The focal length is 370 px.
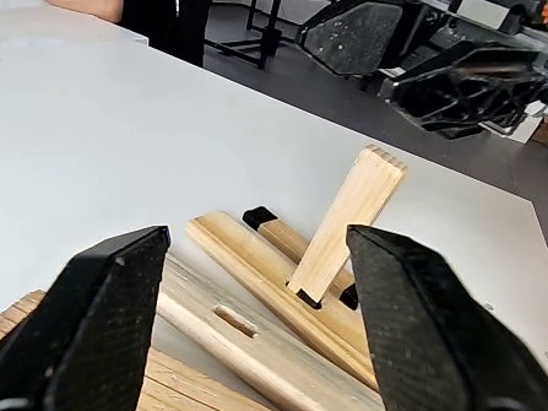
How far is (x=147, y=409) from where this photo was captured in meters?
0.170

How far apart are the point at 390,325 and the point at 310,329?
0.179 meters

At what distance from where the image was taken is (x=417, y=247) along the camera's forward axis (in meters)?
0.080

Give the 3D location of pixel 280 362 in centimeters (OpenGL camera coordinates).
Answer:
(0.3, -9.1, -21.4)

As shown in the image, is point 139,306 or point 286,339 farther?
point 286,339

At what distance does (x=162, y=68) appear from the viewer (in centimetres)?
64.7

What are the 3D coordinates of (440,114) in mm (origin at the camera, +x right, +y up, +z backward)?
(67, 37, -156)

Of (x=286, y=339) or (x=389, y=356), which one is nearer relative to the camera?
(x=389, y=356)

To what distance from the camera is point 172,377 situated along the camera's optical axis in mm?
186

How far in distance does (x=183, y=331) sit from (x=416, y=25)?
0.208 metres

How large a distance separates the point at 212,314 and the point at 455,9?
8.20 inches

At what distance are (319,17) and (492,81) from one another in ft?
0.248

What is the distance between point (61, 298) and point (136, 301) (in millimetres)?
18

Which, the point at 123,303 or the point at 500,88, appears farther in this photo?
the point at 500,88

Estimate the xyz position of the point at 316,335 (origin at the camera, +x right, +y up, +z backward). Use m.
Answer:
(0.028, -0.085, -0.244)

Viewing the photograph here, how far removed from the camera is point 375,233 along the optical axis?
0.091m

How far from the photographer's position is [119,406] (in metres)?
0.068

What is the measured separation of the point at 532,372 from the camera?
5.6 cm

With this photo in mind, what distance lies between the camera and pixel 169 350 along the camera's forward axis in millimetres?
219

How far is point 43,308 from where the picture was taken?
0.191 feet

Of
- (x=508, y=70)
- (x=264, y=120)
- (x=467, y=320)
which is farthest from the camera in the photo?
(x=264, y=120)

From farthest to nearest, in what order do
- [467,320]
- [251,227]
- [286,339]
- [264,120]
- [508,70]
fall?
1. [264,120]
2. [251,227]
3. [286,339]
4. [508,70]
5. [467,320]
